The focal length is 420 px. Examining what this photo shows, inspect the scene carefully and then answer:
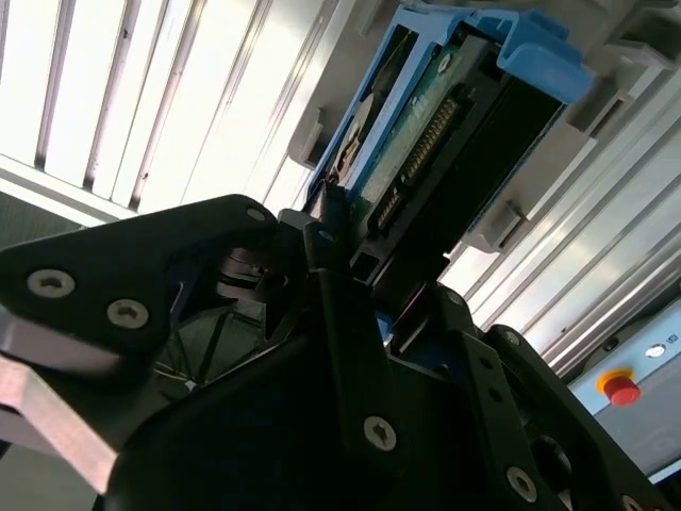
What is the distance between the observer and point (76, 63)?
12.26 inches

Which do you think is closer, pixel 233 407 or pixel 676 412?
pixel 233 407

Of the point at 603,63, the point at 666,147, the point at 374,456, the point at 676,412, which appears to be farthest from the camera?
the point at 676,412

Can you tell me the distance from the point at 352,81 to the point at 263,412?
0.288m

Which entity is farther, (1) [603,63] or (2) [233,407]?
(1) [603,63]

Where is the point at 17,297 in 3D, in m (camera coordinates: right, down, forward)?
(-0.047, 0.006, 0.061)

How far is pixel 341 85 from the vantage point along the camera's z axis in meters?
0.313

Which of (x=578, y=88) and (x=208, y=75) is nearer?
(x=578, y=88)

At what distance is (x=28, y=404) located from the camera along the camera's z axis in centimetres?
6.4

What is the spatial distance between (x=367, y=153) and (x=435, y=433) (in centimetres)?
10.2

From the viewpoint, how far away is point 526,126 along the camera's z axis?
9.8cm

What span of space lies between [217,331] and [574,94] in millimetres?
1428

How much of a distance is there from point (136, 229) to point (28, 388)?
34mm

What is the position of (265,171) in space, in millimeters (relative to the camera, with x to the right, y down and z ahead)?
(-61, -69, 356)

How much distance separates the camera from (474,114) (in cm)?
9.9

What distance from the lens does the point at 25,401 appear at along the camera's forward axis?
0.209ft

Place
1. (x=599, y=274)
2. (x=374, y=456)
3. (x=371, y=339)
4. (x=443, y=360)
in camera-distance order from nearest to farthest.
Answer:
1. (x=374, y=456)
2. (x=371, y=339)
3. (x=443, y=360)
4. (x=599, y=274)

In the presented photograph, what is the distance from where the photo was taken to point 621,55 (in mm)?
297

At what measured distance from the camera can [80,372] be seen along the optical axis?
6.2 centimetres

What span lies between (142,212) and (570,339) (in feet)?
1.476

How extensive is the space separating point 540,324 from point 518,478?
41.3cm

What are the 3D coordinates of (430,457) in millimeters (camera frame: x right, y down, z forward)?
(16, 35, 73)

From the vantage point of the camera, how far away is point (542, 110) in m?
0.096
